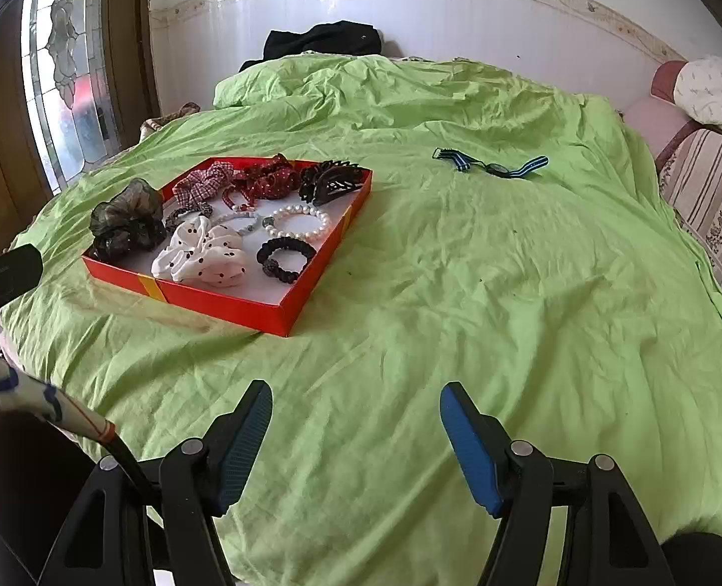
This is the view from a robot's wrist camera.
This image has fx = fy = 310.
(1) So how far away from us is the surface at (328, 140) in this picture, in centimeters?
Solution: 53.4 centimeters
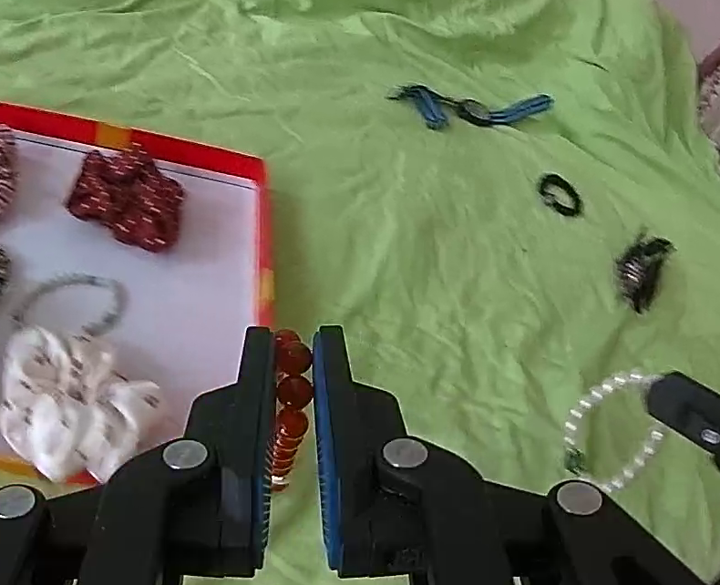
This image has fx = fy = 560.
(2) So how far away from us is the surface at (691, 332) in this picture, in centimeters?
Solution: 51.9 centimeters
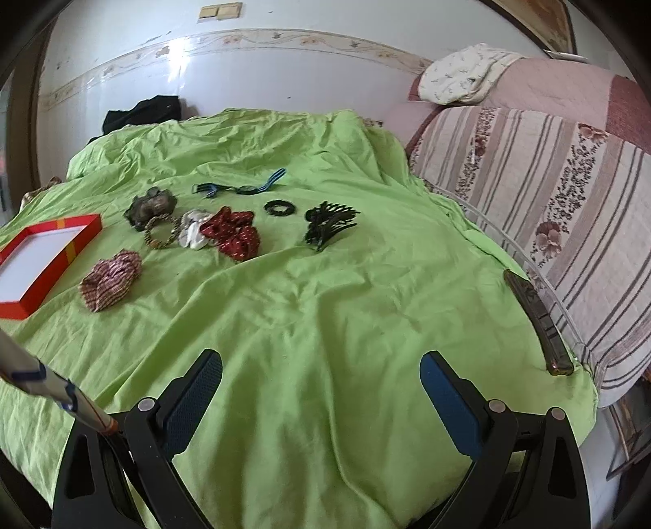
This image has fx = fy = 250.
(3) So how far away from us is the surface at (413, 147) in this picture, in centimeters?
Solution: 63.4 centimeters
